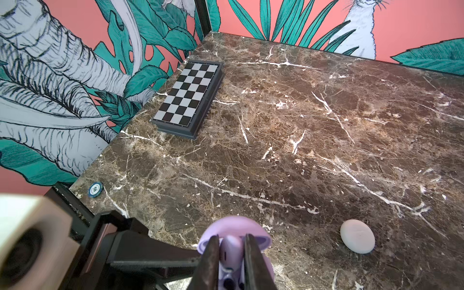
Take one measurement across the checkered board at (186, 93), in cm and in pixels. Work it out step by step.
Actual span ≈ 13.2 cm
Edge pixels: (171, 87), (210, 105)
Span in pixels = √((210 − 171)² + (105 − 87)²) = 43 px
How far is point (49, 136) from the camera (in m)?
0.396
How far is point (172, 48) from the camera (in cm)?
60.4
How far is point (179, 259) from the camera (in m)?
0.113
